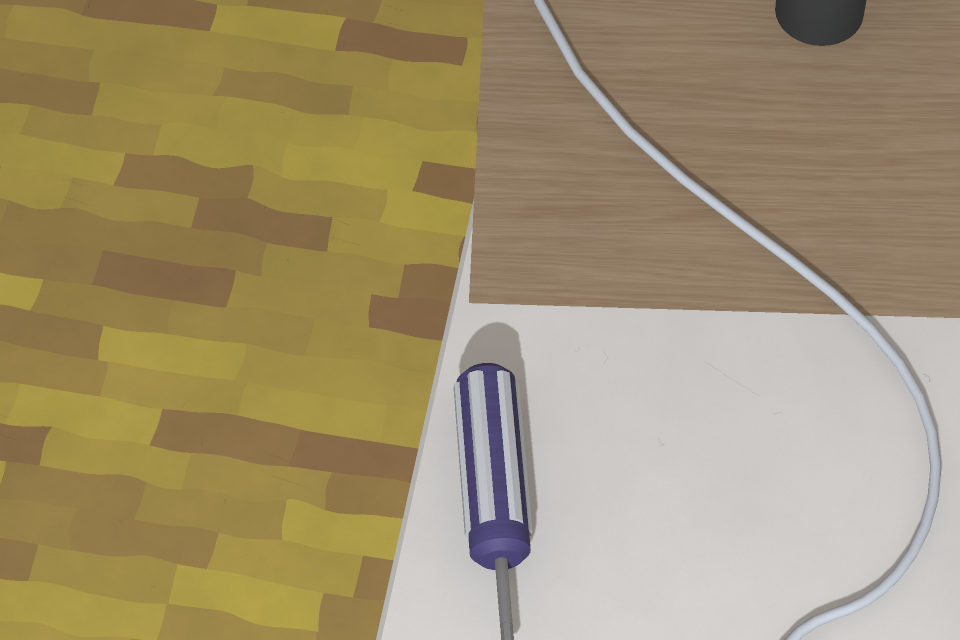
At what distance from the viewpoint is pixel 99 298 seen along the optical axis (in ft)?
6.083

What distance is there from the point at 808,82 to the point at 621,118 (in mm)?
73

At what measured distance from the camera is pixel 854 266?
995 mm

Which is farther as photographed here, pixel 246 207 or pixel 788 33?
pixel 246 207

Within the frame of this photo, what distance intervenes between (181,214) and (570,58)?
88.1 centimetres

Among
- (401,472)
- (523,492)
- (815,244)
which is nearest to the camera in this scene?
(523,492)

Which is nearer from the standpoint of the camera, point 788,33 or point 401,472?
point 788,33

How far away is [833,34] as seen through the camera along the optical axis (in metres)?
1.041

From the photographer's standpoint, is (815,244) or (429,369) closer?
(815,244)

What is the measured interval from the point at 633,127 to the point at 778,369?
115 millimetres

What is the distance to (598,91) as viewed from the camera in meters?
1.033

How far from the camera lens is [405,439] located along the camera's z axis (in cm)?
179.5

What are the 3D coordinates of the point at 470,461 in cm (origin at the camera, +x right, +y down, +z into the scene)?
(-0.3, 4.8, 93.4)

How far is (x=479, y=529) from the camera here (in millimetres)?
919

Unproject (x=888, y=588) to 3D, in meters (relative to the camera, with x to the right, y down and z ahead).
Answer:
(0.136, 0.089, 0.924)

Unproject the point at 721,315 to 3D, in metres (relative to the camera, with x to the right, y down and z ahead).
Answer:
(0.086, -0.002, 0.985)

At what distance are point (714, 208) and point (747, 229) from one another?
0.015 meters

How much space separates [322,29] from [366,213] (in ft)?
0.531

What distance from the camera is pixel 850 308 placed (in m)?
0.982

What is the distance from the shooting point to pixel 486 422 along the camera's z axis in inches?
36.93

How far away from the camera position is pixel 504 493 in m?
0.924

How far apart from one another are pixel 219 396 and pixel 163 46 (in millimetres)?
292

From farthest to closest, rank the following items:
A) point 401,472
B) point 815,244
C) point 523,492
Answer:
point 401,472 > point 815,244 > point 523,492
